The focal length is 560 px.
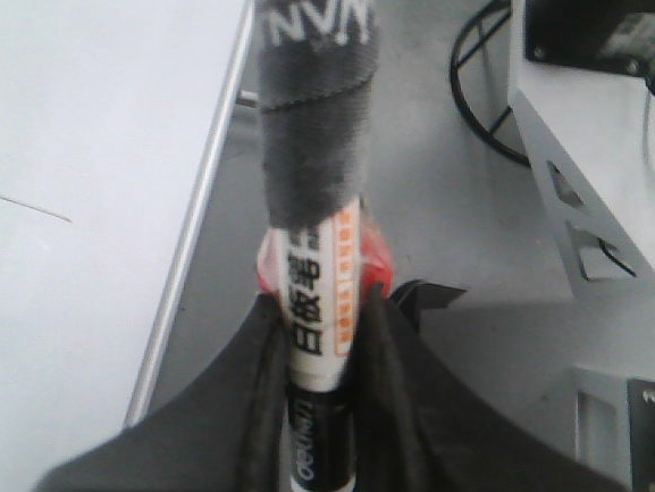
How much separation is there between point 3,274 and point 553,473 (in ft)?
1.109

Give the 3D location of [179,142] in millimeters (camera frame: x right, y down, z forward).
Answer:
(-119, -83, 446)

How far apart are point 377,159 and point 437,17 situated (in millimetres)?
442

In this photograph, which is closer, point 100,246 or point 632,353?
point 100,246

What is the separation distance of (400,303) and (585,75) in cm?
65.1

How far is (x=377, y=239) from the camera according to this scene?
118 millimetres

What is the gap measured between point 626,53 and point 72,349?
1.460ft

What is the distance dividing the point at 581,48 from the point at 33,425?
45.3 cm

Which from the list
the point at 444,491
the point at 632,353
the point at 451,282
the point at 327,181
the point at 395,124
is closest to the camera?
the point at 444,491

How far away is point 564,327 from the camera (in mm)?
591

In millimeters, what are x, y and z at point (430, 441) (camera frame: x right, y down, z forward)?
(13, 25, 73)

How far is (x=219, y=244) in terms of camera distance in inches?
46.14

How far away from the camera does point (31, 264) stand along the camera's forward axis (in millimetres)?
342

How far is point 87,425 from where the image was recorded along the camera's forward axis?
38.0 centimetres

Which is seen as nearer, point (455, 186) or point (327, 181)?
point (327, 181)

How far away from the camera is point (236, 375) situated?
8.8 cm

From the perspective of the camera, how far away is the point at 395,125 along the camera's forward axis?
129.2 cm

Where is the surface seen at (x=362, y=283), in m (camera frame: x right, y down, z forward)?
(0.007, 0.008, 0.114)

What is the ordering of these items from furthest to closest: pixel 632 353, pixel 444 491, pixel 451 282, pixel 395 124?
pixel 395 124
pixel 451 282
pixel 632 353
pixel 444 491

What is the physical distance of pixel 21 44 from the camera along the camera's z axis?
1.082 ft

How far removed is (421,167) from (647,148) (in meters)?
0.823

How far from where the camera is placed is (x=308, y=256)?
9.7 centimetres

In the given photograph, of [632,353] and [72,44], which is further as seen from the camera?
[632,353]
